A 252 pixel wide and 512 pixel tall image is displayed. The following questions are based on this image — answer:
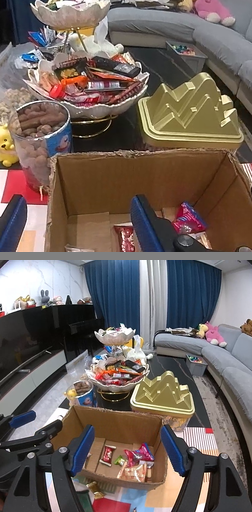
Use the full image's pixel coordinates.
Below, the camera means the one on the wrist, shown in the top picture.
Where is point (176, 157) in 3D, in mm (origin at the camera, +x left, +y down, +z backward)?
(-64, 37, -265)

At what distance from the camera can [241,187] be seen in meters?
0.25

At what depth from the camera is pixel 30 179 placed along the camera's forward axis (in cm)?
34.2

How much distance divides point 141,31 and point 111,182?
1696 millimetres

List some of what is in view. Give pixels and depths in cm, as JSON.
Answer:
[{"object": "cardboard box", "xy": [138, 166], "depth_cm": 26.4}]

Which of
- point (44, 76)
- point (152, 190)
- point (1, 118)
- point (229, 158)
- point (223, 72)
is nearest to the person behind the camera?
point (229, 158)

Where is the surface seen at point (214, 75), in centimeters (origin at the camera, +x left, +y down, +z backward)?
(-76.7, -42.9, -172.3)

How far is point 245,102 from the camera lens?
1.21 m

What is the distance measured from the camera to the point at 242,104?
1.33 meters

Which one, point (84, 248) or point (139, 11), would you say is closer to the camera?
point (84, 248)

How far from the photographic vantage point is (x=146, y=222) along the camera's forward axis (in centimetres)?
9.2

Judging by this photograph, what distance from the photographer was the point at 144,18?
1674 mm

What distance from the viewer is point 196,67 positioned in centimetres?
166.0

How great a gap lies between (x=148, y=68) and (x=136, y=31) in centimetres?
106.6

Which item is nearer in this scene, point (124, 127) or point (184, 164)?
point (184, 164)

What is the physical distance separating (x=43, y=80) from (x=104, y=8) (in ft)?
0.72

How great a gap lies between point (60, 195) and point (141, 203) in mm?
169

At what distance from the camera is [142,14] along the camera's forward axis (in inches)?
66.84
